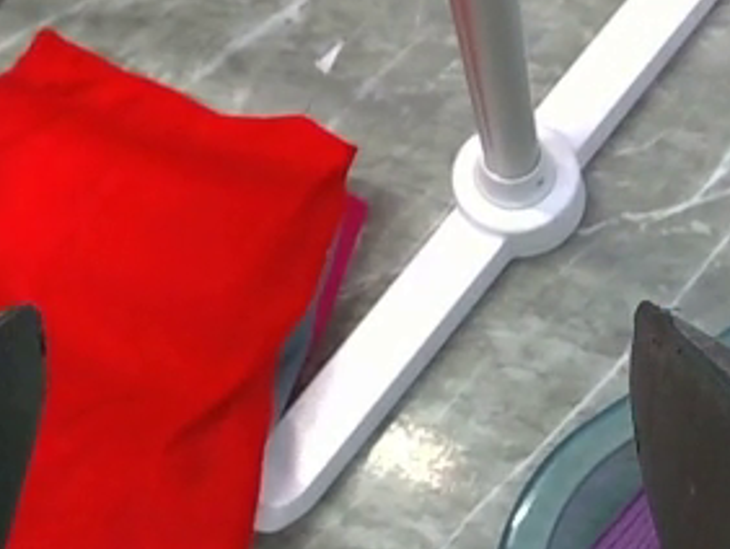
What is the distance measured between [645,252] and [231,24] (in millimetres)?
250

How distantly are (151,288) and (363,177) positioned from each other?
12.1 centimetres

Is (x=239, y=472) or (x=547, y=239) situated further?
(x=547, y=239)

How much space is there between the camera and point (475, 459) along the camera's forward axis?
437 millimetres

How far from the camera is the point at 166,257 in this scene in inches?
17.28

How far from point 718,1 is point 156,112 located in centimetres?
28.2

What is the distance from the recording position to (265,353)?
0.415 meters

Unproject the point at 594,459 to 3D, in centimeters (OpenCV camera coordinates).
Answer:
(7.7, 6.2, 34.6)

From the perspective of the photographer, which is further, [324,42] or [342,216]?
[324,42]

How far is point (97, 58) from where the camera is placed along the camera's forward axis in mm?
515

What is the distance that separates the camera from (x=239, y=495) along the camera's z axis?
1.314ft

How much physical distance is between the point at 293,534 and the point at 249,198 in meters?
0.146

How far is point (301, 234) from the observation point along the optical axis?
17.21 inches

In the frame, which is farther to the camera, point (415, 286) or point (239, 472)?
point (415, 286)

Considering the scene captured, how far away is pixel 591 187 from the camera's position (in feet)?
1.545

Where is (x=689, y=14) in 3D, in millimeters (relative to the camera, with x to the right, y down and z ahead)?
(153, -123, 471)

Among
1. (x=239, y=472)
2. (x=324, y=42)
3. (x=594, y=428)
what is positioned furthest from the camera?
(x=324, y=42)

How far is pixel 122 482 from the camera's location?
0.408m

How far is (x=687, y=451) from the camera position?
0.122 metres

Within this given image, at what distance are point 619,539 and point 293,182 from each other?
19.8 cm

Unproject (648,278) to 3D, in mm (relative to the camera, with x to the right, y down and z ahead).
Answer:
(125, 2, 450)

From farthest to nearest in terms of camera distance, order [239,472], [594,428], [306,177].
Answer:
[306,177]
[239,472]
[594,428]

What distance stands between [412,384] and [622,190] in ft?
0.432
